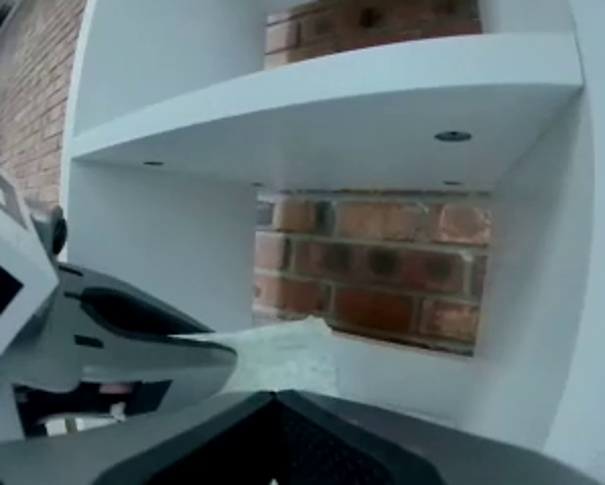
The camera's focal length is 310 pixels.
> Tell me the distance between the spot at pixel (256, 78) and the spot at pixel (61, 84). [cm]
about 122.9 centimeters
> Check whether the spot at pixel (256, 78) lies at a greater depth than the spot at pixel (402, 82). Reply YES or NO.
YES
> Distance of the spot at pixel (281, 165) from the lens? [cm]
about 21.1 centimeters
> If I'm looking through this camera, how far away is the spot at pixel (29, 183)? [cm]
about 98.6 centimeters
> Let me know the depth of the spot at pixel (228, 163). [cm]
about 20.6 centimeters
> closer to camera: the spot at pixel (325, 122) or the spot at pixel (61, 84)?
the spot at pixel (325, 122)
